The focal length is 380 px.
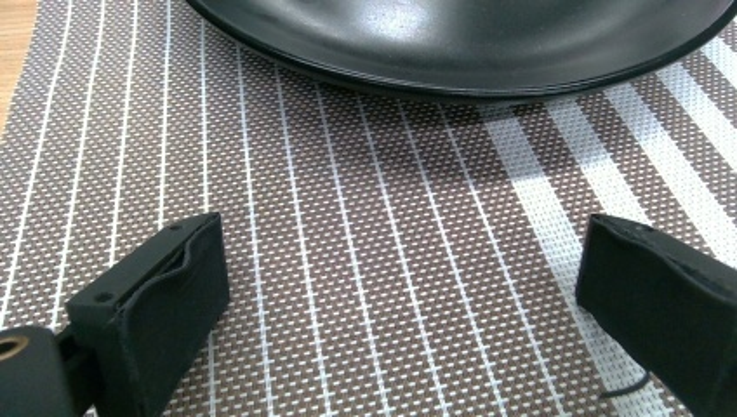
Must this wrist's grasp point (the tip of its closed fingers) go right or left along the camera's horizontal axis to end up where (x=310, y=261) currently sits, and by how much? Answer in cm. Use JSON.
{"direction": "left", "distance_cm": 2.5}

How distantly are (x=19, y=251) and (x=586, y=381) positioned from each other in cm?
15.0

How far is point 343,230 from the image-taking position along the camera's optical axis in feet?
0.346

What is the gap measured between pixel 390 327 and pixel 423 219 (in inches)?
1.23

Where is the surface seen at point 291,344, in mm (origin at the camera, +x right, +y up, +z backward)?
(-19, -33, -92)

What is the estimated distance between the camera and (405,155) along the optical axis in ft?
0.383

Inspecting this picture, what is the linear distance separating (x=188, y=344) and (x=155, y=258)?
0.018 meters

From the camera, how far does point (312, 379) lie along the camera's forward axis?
0.288 feet

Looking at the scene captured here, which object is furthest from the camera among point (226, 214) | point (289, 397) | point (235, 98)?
point (235, 98)

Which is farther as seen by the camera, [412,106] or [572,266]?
[412,106]

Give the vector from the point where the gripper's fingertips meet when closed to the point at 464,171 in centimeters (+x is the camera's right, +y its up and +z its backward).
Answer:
(2.0, 1.9, -0.1)

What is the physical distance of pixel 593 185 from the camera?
112mm

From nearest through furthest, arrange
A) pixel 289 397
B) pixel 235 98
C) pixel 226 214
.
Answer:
pixel 289 397
pixel 226 214
pixel 235 98

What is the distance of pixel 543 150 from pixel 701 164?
0.158 feet

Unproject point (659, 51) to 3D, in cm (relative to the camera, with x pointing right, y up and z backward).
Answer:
(7.9, 4.3, -10.1)

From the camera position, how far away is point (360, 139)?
4.70 inches

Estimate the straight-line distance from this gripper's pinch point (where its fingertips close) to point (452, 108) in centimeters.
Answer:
4.6

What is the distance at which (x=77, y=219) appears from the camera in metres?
0.107

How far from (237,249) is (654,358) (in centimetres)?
9.5

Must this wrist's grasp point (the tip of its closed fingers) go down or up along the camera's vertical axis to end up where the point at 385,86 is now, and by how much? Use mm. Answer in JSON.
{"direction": "up", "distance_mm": 39}

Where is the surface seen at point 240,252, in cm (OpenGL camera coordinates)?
(-3.5, -1.2, -10.2)

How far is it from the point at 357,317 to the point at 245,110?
0.254ft

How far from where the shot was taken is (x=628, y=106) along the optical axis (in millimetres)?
126

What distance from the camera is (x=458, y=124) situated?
0.122 meters

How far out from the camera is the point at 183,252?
2.85 inches

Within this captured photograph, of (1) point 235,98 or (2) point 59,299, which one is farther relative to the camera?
(1) point 235,98

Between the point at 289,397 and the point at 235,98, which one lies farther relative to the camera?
the point at 235,98
